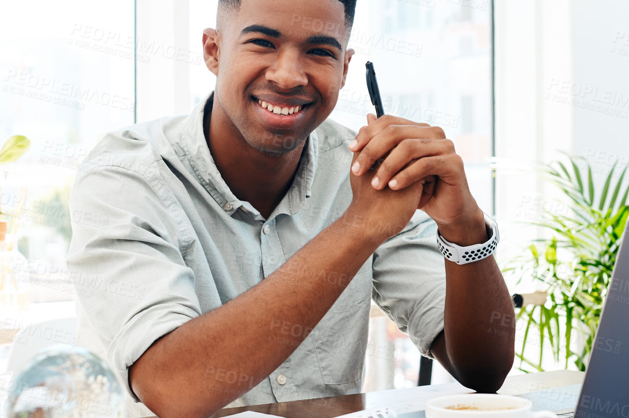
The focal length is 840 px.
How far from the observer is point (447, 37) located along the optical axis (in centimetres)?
273

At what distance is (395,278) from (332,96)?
13.8 inches

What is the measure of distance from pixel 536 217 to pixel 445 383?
152 centimetres

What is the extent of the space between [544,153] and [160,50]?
4.13ft

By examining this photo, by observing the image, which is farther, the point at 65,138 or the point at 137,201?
the point at 65,138

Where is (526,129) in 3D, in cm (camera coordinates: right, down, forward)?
(69, -26, 272)

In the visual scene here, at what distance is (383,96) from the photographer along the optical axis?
2.63 m

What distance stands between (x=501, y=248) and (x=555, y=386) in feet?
4.74

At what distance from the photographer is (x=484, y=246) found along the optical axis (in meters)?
1.30

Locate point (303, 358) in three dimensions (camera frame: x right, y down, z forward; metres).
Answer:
(-0.02, 0.25, 1.43)

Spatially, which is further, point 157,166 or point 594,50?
point 594,50

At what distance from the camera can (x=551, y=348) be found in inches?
98.2

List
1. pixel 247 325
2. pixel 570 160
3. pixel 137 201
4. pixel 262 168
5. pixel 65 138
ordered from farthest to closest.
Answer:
pixel 570 160 → pixel 65 138 → pixel 262 168 → pixel 137 201 → pixel 247 325

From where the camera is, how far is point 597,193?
102 inches

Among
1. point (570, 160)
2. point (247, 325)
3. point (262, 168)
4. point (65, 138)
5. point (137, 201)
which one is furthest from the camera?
point (570, 160)

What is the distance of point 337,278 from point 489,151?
5.94 feet

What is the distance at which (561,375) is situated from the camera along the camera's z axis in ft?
4.57

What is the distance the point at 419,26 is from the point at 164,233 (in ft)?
5.47

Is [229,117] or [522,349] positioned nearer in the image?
[229,117]

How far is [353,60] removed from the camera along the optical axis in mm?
2545

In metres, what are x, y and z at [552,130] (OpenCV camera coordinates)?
(0.75, -0.25, 2.63)

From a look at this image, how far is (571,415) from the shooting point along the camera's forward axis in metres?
0.98

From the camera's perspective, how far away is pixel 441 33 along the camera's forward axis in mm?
2719
